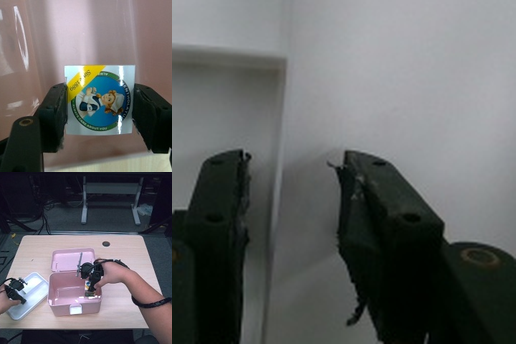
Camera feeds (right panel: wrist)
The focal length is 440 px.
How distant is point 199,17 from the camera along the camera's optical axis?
0.103 metres

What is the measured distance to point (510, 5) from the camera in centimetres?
11.9

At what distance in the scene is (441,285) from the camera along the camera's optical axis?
0.248 feet

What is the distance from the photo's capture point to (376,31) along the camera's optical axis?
114 mm

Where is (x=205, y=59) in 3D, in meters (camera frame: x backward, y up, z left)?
(-0.104, 0.028, 0.034)

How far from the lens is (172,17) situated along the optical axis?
0.102m

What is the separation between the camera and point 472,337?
0.213ft

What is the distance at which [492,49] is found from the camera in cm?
12.0

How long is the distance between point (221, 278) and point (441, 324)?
3.7 cm

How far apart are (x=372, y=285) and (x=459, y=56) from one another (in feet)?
0.220

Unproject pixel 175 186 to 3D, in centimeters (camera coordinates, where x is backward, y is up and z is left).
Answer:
(-11.1, -0.4, 4.5)

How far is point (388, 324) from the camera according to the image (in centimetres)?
8.0

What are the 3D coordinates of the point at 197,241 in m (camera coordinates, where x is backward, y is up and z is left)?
(-0.069, -0.011, 0.024)

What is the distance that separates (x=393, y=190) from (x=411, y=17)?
52 millimetres

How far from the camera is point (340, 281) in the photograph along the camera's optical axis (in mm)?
127
